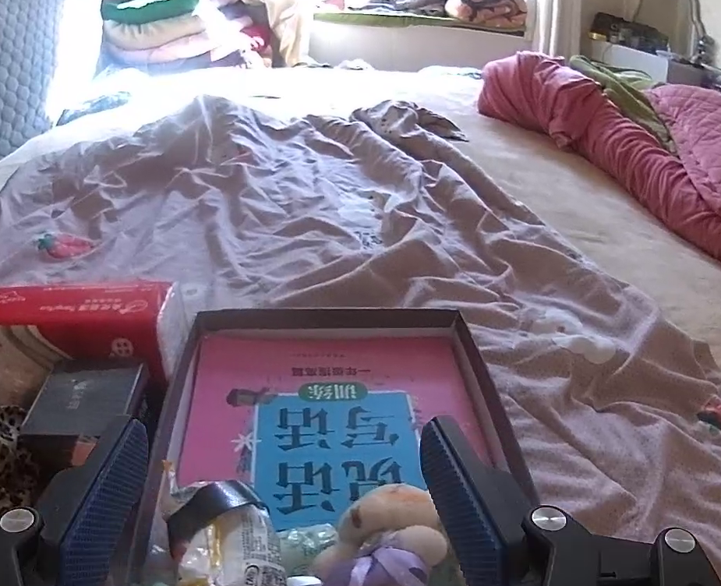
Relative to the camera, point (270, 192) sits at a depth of 66.8 cm.
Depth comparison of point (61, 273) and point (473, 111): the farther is point (473, 111).
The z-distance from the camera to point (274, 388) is 35.3 cm.
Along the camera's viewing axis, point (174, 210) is 59.5 cm out.
